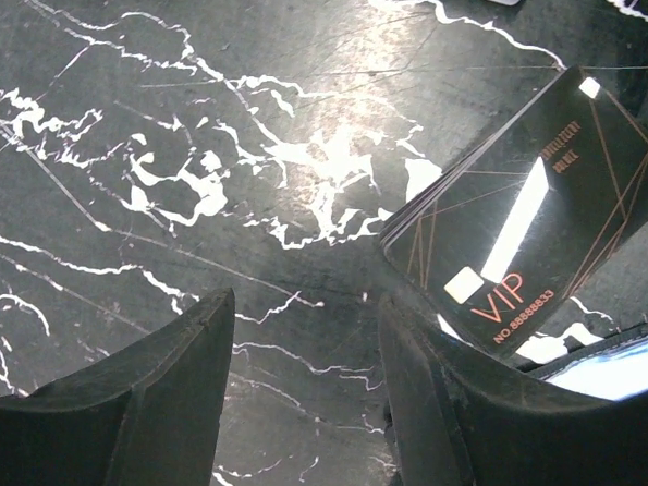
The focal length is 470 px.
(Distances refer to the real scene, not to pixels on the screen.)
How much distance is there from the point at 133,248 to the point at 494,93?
5.96 inches

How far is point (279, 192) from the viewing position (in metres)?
0.18

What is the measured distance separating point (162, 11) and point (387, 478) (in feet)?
0.67

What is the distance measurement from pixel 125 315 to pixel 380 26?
0.15 m

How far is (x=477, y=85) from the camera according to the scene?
17.1cm

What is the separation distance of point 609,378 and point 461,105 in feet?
0.36

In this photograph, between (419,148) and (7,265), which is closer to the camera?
(419,148)

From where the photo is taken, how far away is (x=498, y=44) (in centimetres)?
16.9

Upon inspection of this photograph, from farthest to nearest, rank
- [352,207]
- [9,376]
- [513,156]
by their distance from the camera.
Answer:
[9,376] → [352,207] → [513,156]

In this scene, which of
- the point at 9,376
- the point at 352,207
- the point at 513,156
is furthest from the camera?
the point at 9,376

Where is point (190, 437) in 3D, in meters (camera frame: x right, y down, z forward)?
(-0.028, 0.040, 0.095)

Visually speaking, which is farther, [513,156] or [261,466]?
[261,466]

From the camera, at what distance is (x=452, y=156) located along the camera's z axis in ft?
0.57

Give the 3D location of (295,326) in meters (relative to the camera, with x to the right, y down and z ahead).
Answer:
(-0.011, 0.033, 0.187)

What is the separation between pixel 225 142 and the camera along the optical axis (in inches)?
7.15

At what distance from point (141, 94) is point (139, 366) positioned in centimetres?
13.3

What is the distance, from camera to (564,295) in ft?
0.52

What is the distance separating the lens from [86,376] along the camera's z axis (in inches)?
3.15

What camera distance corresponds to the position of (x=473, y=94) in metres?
0.17

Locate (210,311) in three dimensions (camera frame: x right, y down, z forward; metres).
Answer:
(-0.029, 0.018, 0.121)

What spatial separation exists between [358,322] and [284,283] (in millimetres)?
33

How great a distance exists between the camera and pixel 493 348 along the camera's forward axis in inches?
6.54

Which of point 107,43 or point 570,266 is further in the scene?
point 107,43
